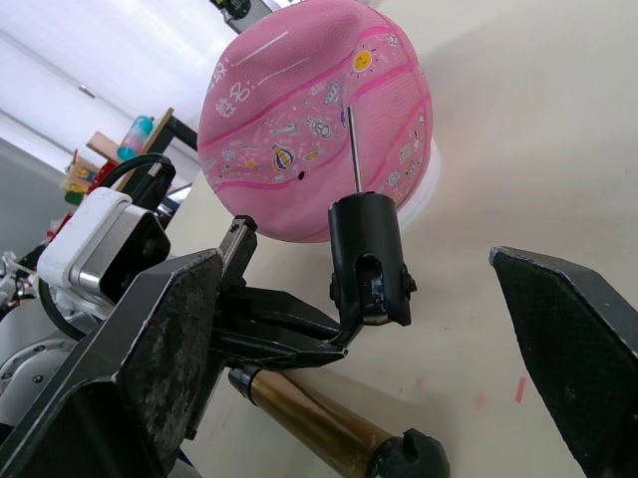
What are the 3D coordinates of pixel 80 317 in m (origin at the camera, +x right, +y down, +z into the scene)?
(-0.150, 0.050, 0.239)

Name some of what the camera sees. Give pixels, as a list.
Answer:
- needle (353,146)

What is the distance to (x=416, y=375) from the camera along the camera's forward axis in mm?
214

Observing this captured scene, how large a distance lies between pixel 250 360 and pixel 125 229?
0.08m

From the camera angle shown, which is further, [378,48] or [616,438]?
[378,48]

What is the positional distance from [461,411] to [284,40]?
235 millimetres

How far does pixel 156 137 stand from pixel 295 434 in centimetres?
144.6

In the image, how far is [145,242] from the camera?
7.06 inches

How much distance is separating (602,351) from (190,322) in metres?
0.07

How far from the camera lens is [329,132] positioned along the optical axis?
10.46 inches

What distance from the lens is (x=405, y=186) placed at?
0.25 m

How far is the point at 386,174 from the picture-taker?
0.748ft

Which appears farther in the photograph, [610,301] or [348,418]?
[348,418]

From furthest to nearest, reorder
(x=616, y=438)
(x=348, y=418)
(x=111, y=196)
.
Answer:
(x=348, y=418), (x=111, y=196), (x=616, y=438)

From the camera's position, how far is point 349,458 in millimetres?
197

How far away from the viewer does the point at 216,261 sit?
103 millimetres

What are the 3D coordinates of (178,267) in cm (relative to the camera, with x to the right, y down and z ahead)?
(-2.8, 0.6, 7.7)

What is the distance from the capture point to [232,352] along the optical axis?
0.18 m
